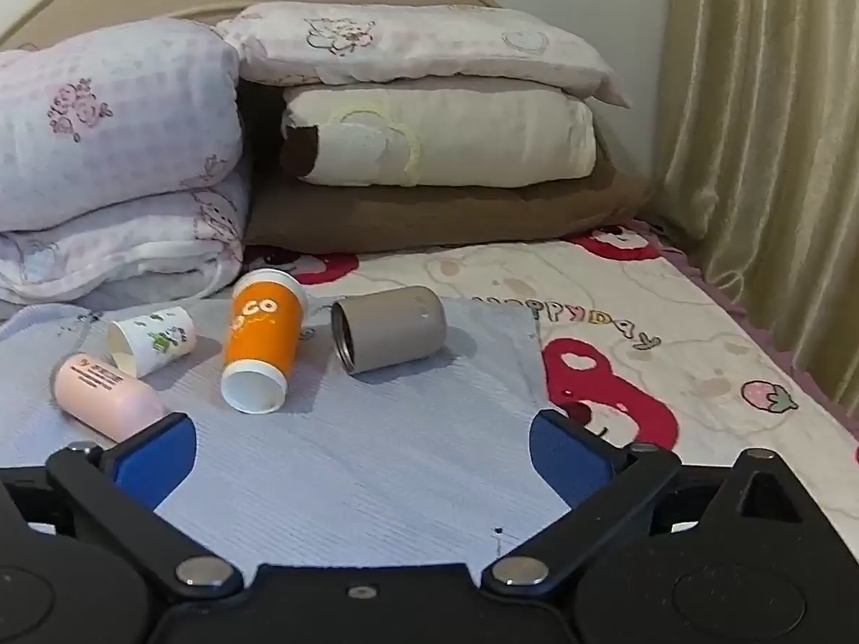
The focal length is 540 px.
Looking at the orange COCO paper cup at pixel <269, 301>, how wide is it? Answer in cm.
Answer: 6.7 centimeters
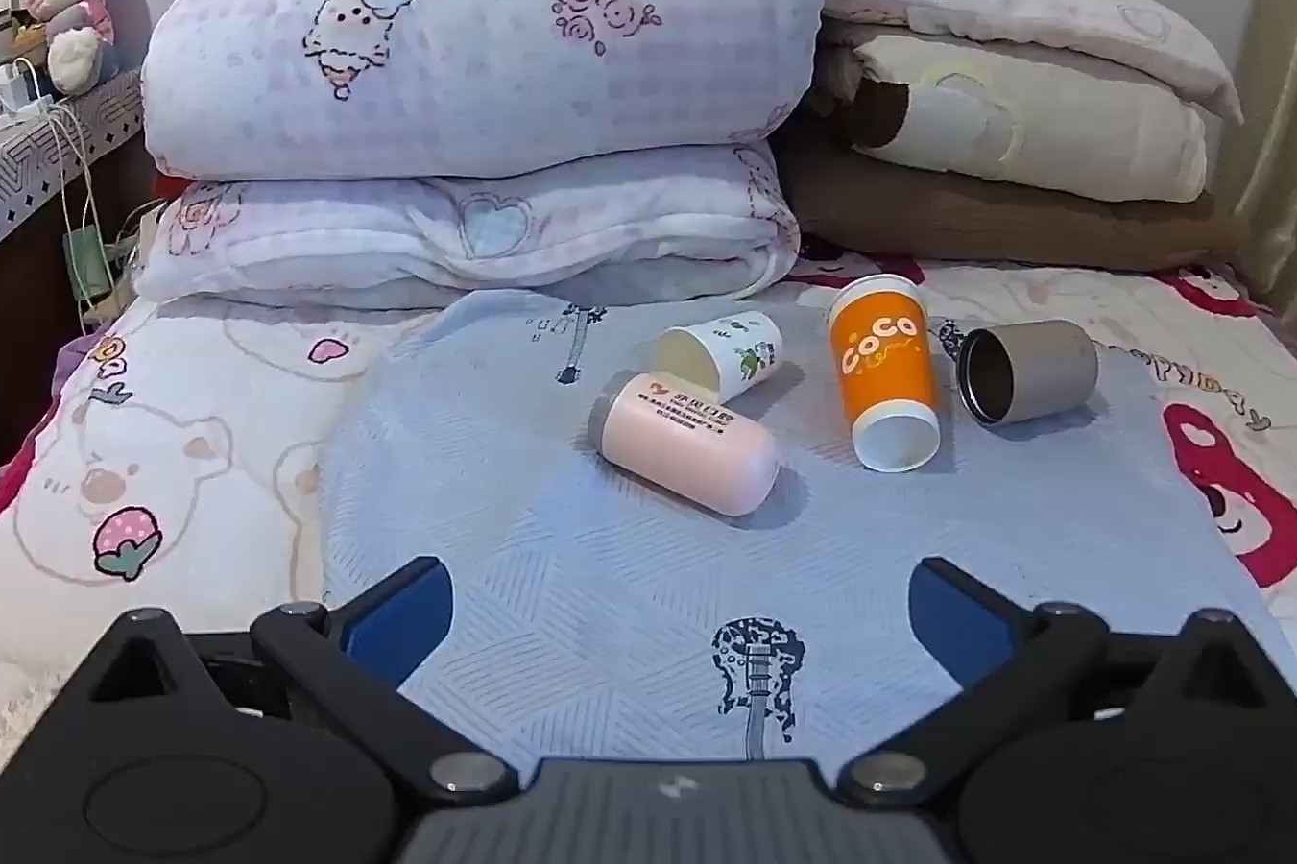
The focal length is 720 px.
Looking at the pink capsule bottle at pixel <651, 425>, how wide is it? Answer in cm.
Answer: 6.0 centimeters
